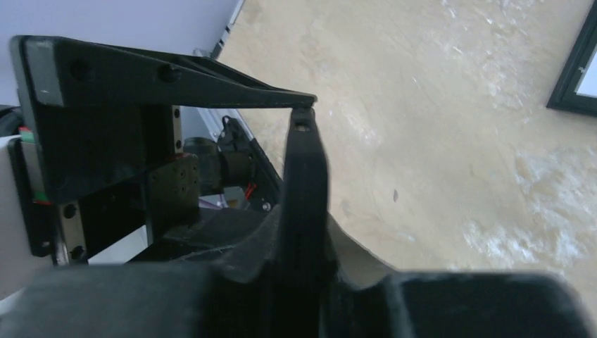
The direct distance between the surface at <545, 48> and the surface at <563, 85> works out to 4.6cm.
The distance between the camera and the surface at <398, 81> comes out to 36.4cm.
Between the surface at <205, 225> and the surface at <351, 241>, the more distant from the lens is the surface at <205, 225>.
